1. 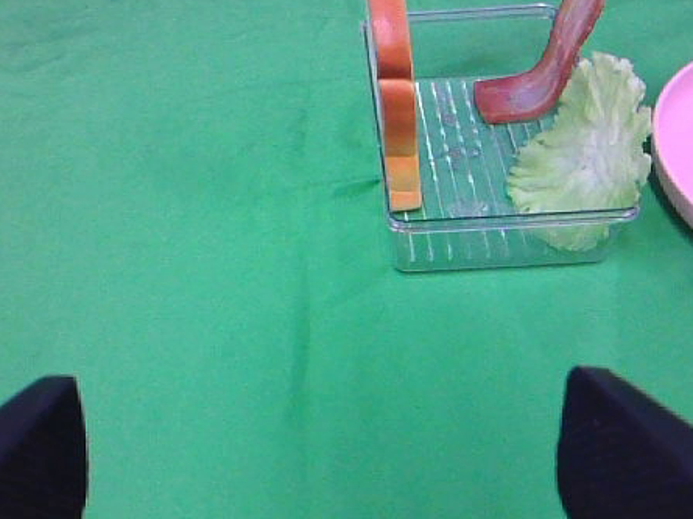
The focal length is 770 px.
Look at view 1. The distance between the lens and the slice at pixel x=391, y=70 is 39.6 cm.
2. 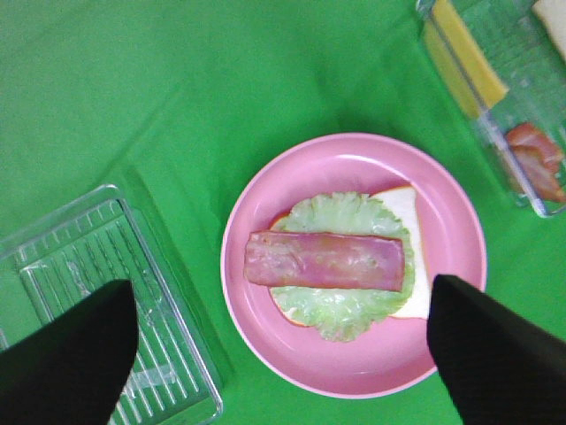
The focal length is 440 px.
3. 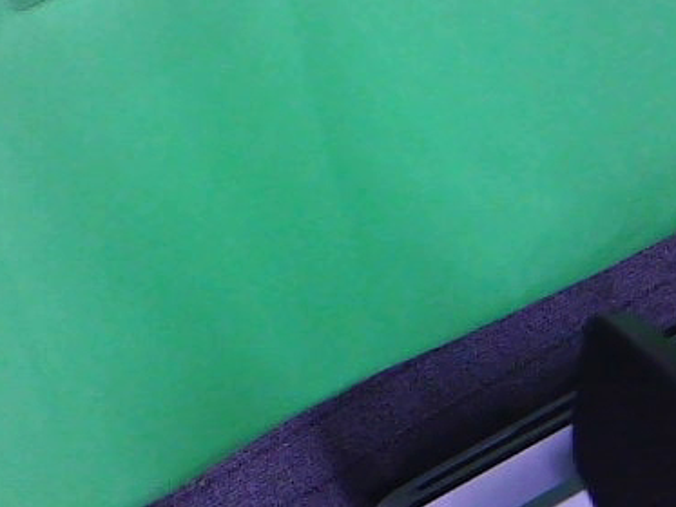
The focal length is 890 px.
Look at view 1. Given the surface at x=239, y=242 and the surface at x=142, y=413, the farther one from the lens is the surface at x=239, y=242.
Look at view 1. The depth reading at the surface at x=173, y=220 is 47.0 cm.
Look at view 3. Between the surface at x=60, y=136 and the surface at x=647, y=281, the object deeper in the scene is the surface at x=647, y=281.
